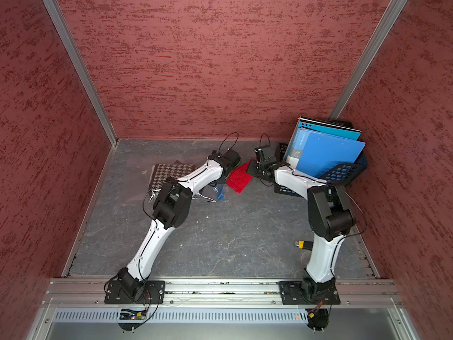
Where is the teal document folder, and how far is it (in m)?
(303, 123), 0.876 m
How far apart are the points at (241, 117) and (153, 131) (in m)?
0.499
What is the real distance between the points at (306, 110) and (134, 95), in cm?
86.8
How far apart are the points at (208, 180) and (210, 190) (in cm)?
29.3
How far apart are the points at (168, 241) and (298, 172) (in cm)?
56.5
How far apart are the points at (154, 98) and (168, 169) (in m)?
0.353
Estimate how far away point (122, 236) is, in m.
0.885
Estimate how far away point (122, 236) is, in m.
0.887
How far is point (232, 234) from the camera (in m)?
0.891
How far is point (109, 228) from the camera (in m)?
0.906
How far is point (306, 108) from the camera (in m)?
1.098
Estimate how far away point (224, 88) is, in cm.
100.3
